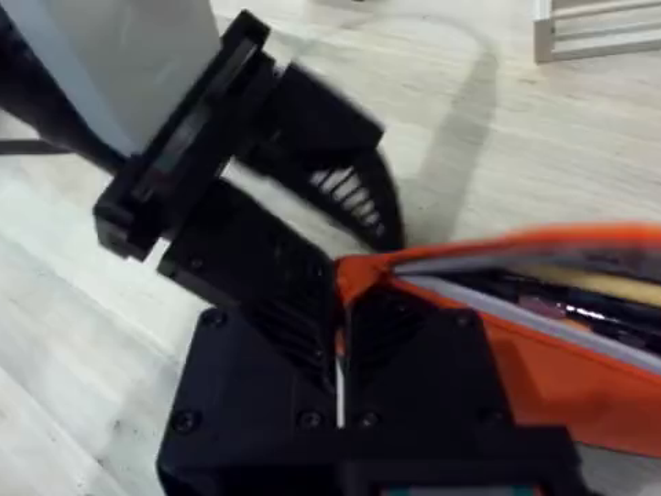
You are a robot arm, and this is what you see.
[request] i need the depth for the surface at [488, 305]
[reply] Around 20.5 centimeters.
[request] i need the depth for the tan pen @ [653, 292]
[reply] Around 20.3 centimeters.
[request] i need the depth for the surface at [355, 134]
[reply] Around 21.7 centimeters.
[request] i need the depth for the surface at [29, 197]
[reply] Around 48.9 centimeters.
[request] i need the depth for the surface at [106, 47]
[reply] Around 14.9 centimeters.
